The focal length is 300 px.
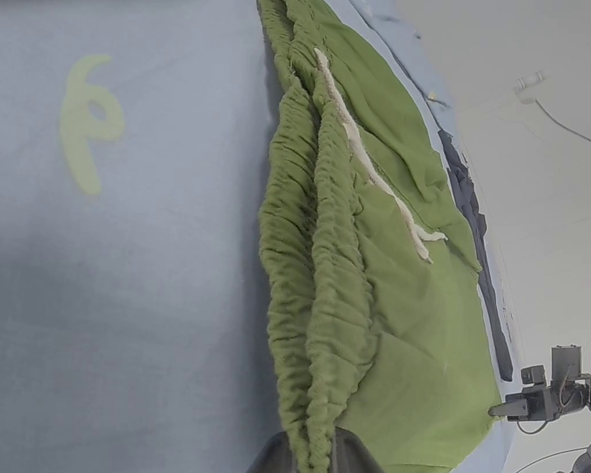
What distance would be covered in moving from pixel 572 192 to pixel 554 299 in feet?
1.412

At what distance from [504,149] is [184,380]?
1493mm

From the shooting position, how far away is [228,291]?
101 millimetres

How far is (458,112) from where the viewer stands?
1.380 meters

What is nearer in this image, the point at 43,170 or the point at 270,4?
the point at 43,170

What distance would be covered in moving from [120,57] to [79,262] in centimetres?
7.9

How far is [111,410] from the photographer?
0.059 m

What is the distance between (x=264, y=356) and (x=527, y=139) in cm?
148.7

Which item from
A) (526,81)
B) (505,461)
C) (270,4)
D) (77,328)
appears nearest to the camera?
(77,328)

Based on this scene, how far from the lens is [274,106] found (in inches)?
6.43

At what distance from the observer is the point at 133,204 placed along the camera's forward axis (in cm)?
8.5

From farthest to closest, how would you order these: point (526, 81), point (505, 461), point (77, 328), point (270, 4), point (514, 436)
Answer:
point (526, 81), point (514, 436), point (505, 461), point (270, 4), point (77, 328)

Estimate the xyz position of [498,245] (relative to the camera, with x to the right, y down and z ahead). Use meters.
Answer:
(0.793, 0.015, 1.030)

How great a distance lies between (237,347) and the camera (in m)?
0.095

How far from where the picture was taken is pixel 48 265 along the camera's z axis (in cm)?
6.1

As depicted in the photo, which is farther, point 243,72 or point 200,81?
point 243,72

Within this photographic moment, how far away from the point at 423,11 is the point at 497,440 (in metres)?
1.953

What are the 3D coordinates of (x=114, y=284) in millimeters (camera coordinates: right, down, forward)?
(-48, 12, 73)

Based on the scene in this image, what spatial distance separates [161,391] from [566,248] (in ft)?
4.169

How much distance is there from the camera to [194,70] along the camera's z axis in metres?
0.125

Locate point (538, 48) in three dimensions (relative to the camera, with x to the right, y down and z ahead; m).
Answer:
(1.230, -1.033, 1.157)

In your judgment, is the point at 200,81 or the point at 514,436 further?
the point at 514,436

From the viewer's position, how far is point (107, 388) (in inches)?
2.39
